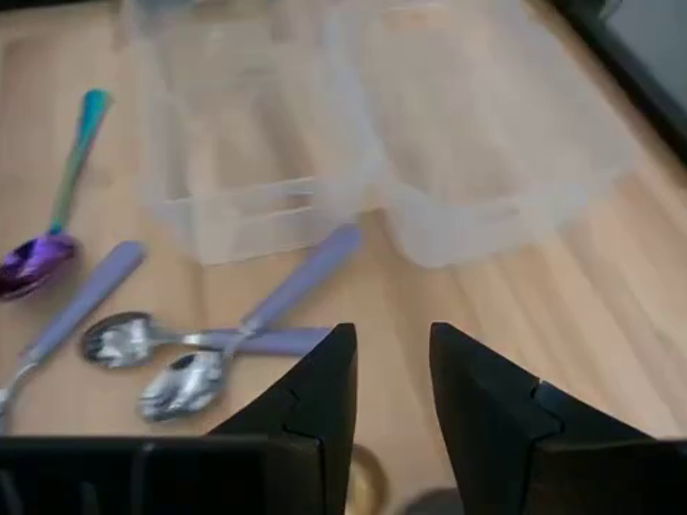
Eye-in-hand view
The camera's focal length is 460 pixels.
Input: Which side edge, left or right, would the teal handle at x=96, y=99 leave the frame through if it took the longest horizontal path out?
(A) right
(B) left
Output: A
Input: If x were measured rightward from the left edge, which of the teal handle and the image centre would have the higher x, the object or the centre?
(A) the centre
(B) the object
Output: A
